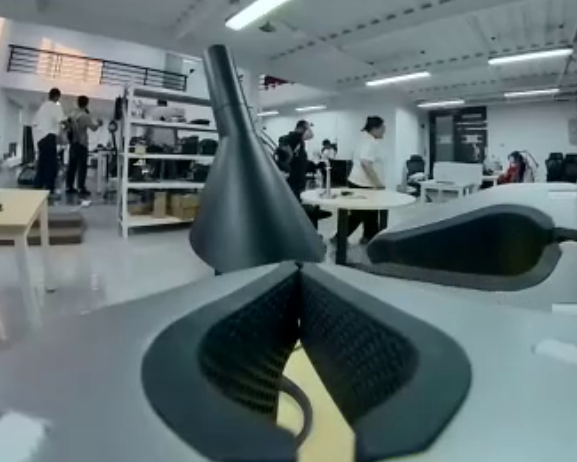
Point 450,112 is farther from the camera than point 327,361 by 717cm.
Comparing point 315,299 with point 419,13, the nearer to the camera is point 315,299.
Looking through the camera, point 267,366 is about 11cm away.
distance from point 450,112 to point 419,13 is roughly 403cm
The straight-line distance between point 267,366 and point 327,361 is 2cm.
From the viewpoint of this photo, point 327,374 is 11cm away.
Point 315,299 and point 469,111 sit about 986cm from each other.
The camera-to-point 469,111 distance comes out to 709cm.
